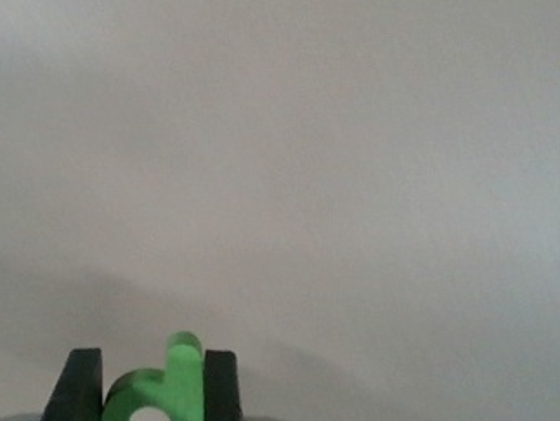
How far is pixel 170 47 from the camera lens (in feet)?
0.642

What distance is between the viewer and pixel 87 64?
19.4 cm

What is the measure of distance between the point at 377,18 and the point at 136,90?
7.4 cm

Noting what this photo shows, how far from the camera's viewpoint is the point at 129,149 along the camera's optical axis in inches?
7.77

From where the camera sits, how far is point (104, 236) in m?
0.199

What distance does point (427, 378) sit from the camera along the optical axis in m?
0.210

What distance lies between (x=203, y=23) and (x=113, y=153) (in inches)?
1.86

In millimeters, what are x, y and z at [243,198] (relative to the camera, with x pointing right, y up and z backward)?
(-11, 4, -201)

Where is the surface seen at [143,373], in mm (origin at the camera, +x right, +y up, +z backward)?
(-30, -36, -149)

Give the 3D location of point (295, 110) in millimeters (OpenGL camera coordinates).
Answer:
(4, 30, -200)

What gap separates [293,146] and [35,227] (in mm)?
82

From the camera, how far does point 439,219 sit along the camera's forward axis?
20.6 cm

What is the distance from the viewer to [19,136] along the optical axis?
0.195 m

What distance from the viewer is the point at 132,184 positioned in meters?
0.198

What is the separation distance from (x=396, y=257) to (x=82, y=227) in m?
0.094

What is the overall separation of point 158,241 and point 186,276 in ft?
0.044

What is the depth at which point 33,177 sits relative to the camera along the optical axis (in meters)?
0.196

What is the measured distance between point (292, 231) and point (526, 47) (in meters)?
0.087
